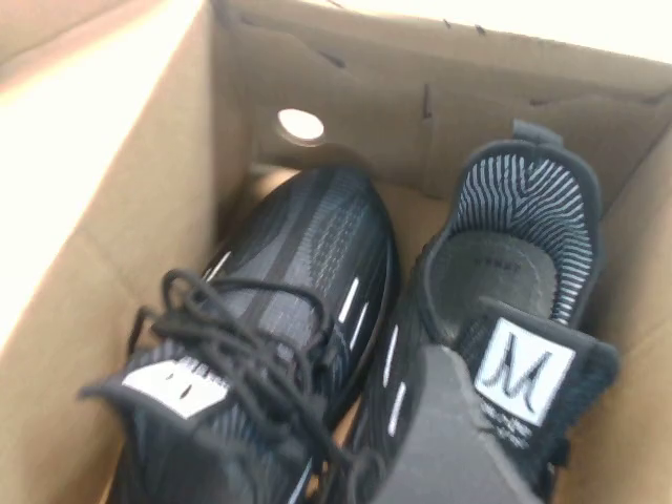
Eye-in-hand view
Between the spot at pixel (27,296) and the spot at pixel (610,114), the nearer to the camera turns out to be the spot at pixel (27,296).
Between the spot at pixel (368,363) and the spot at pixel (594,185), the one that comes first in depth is the spot at pixel (594,185).
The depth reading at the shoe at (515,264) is 265 mm.
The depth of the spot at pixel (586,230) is 255 mm.
